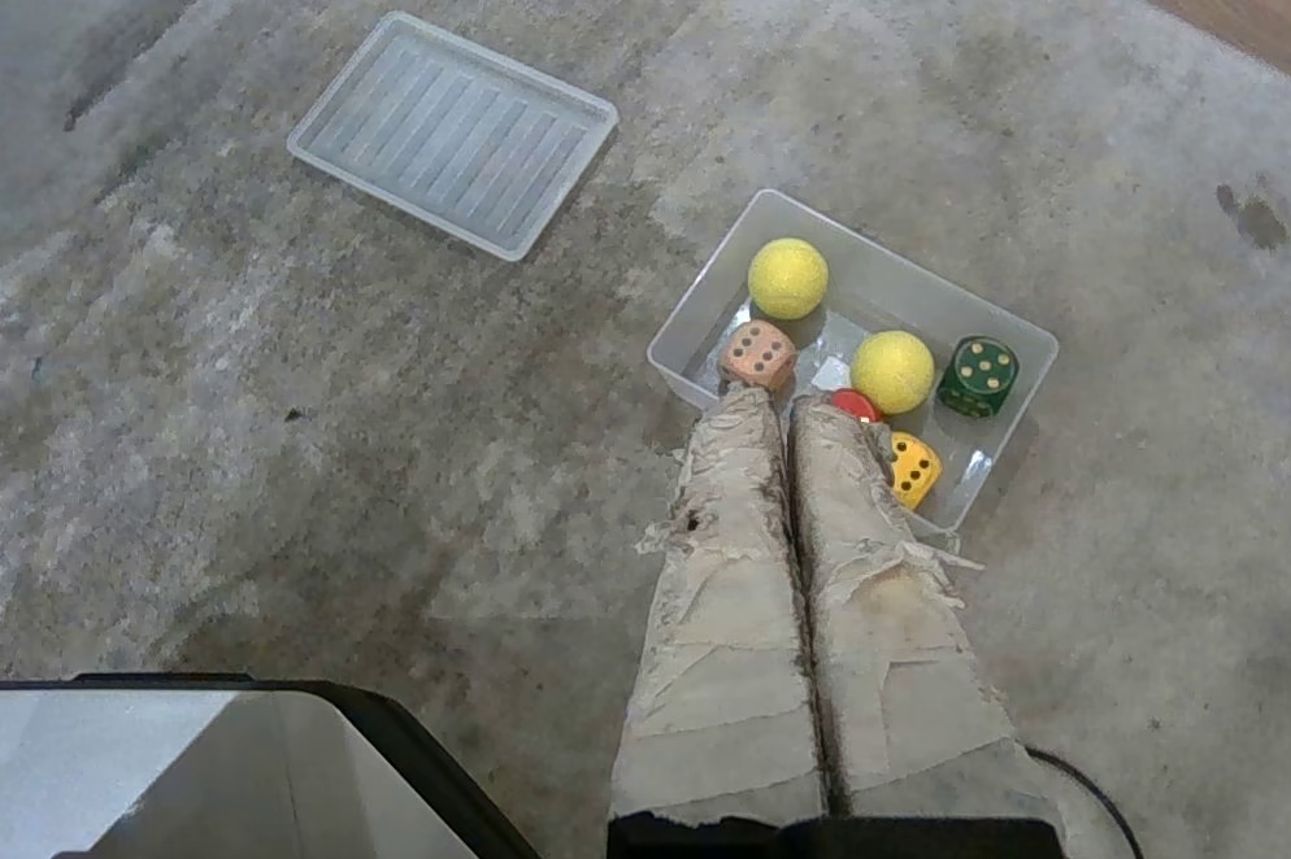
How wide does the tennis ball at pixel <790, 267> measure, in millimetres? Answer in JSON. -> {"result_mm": 62}
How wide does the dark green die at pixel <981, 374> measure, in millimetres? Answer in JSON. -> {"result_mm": 49}
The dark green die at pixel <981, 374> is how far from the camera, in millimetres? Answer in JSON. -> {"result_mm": 631}
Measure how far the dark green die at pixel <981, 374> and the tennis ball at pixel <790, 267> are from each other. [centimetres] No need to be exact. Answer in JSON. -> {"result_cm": 17}
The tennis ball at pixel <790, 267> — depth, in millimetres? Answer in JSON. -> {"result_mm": 651}
